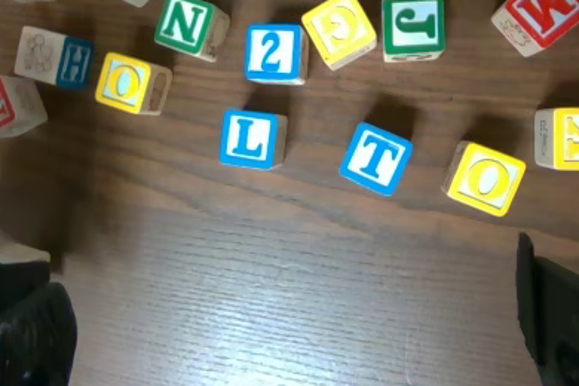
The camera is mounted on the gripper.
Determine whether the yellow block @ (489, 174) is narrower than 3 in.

yes

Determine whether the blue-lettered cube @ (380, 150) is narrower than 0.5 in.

no

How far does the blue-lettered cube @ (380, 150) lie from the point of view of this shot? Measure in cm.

Roughly 24.9 cm from the viewpoint.

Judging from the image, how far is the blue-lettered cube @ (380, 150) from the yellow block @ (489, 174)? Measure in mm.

They're about 54 mm apart.

